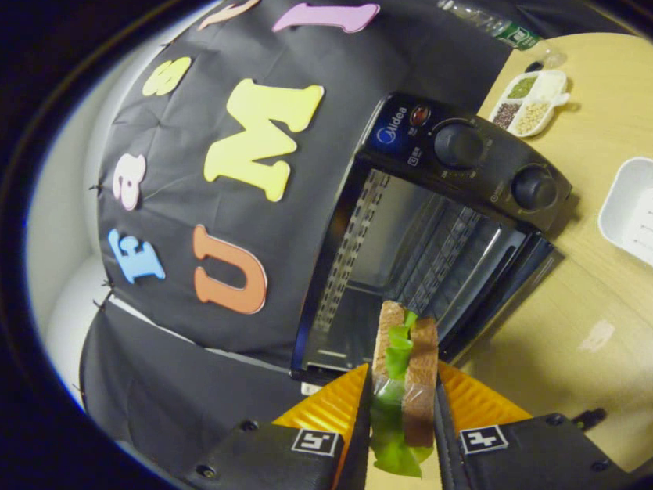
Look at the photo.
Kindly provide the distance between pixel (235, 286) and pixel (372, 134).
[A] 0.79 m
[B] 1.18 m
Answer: A
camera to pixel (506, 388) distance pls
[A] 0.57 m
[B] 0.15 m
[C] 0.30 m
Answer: B
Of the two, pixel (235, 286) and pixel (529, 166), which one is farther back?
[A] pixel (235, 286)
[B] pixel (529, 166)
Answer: A
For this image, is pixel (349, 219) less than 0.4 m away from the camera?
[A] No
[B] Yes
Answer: B
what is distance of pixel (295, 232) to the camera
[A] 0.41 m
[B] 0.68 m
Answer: B
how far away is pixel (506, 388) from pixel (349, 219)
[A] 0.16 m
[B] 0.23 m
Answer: B
